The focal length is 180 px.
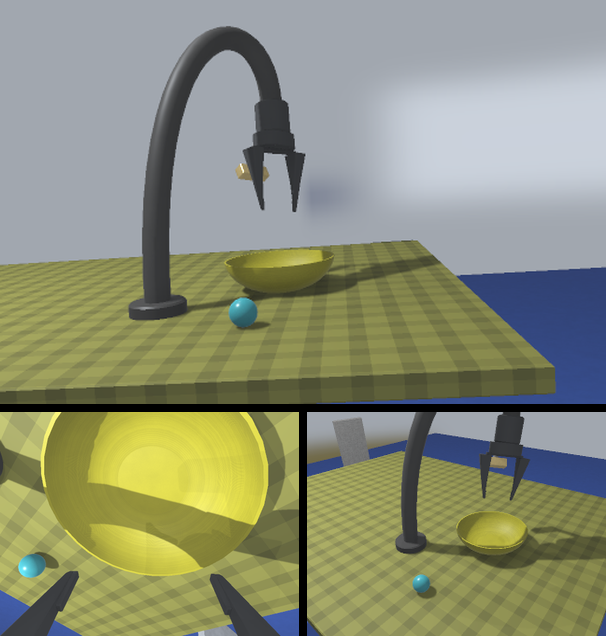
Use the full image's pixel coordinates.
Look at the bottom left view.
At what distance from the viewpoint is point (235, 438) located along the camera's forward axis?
0.482 feet

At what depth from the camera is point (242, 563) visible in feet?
0.87

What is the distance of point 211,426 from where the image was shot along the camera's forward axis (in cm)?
15.3

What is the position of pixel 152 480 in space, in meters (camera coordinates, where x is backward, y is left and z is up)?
(-0.207, -0.004, 0.049)

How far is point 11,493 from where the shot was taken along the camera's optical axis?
0.25 meters

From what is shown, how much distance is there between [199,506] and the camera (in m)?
0.21

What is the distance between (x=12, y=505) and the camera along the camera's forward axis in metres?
0.26

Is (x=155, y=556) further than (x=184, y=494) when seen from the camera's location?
Yes

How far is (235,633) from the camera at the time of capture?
6.704 ft

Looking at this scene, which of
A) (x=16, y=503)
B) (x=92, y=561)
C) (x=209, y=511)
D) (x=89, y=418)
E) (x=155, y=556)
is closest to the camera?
(x=89, y=418)

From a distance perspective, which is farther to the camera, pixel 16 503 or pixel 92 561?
pixel 92 561

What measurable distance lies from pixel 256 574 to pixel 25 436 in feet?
1.16

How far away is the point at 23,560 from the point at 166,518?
0.796 feet

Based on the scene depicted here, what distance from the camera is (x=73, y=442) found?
168mm

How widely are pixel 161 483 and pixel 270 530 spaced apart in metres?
0.15

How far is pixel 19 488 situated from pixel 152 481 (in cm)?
18.2

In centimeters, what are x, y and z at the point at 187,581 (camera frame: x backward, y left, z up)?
(-30.6, -6.3, -9.6)
